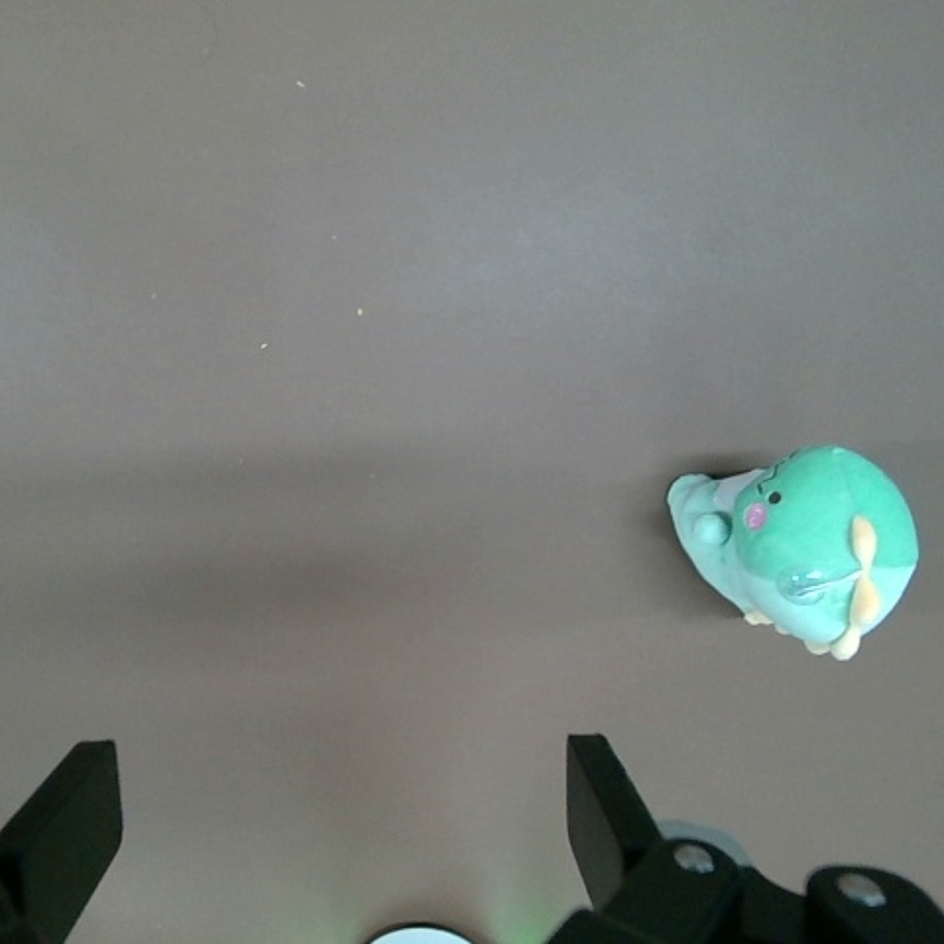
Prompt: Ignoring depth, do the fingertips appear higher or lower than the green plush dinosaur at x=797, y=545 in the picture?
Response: lower

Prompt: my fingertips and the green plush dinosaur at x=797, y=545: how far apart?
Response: around 38.8 cm

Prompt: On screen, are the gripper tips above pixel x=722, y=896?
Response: yes

